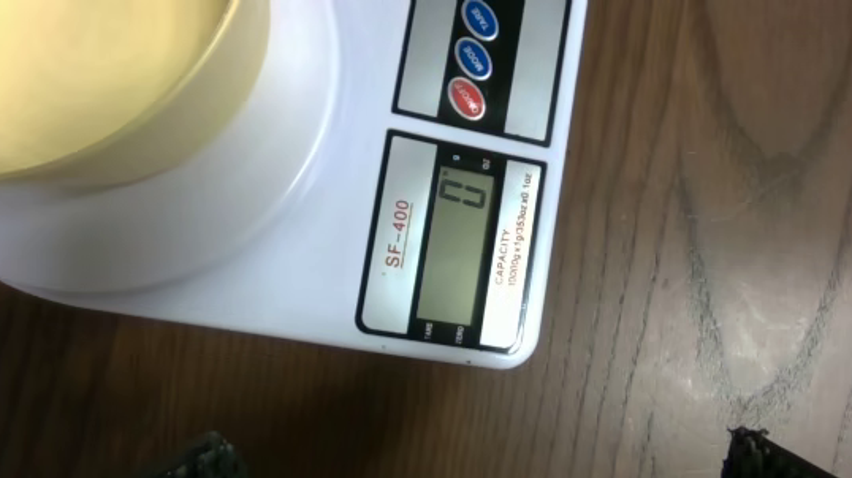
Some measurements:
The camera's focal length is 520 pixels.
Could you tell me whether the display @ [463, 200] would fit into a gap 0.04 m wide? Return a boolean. true
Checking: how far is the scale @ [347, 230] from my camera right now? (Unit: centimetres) 16.7 cm
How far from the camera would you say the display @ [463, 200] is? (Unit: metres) 0.175 m
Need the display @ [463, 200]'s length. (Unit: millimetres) 51 mm
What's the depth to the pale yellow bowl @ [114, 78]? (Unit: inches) 6.0 in
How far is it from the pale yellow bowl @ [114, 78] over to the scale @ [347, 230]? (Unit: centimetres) 8.0 cm
